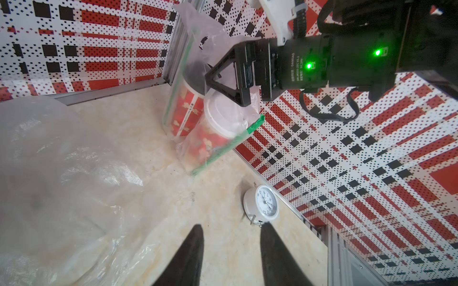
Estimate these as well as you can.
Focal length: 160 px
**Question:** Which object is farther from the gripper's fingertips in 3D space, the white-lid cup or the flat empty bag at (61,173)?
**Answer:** the flat empty bag

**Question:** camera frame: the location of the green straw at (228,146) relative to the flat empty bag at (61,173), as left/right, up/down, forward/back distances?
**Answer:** right 26.9 centimeters, up 4.0 centimeters, forward 4.3 centimeters

